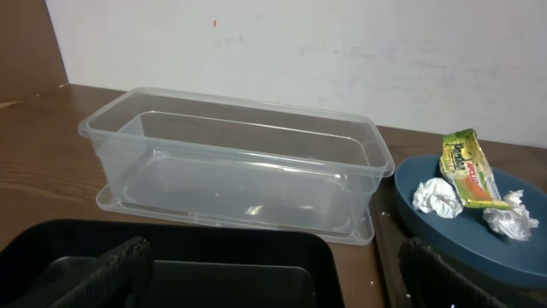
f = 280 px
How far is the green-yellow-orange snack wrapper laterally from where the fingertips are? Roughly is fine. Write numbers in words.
right twenty-six centimetres
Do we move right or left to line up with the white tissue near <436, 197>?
right
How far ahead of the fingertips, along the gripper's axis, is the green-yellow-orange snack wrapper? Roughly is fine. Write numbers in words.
twenty-six centimetres
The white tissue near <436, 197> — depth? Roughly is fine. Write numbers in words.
thirty-five centimetres
